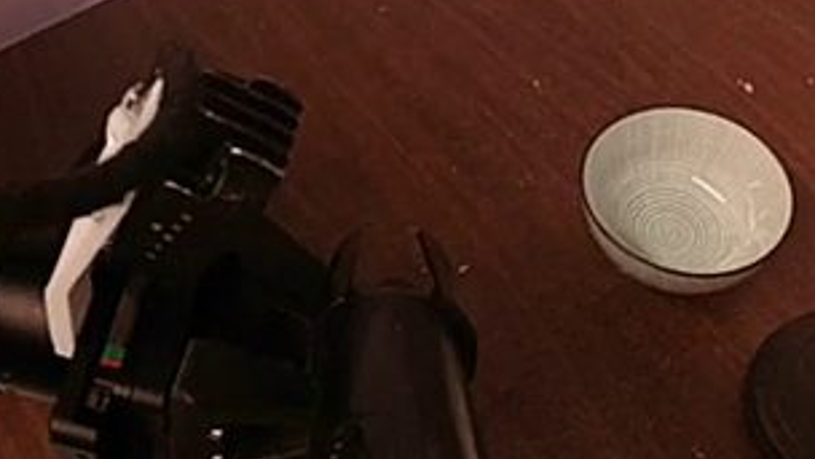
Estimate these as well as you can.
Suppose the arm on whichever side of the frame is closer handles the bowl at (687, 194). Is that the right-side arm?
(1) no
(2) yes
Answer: (2)
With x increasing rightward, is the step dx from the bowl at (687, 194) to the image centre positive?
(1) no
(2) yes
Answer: (1)
